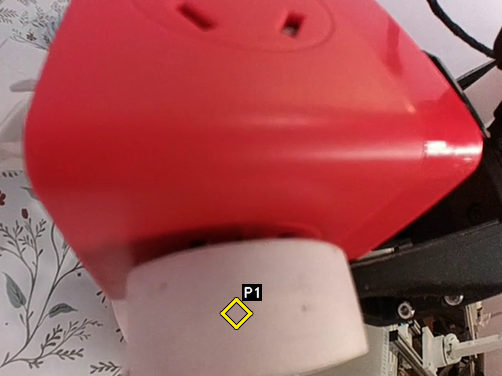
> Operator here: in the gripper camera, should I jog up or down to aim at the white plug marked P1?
up
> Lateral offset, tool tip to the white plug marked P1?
right: 3 mm
